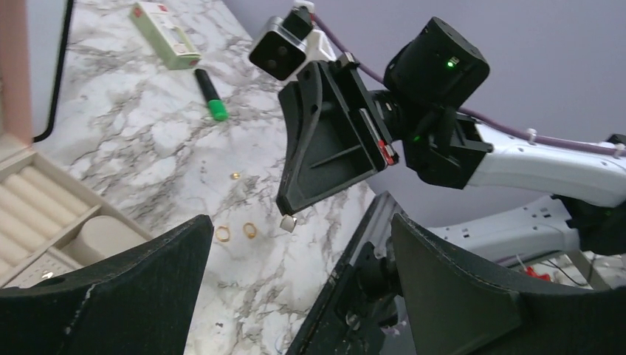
> Sliding the camera sideways to centre the lid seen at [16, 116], which way should it move, right or left?
left
> If the lid is the target, which direction of camera turn would worsen the aim, left or right?
right
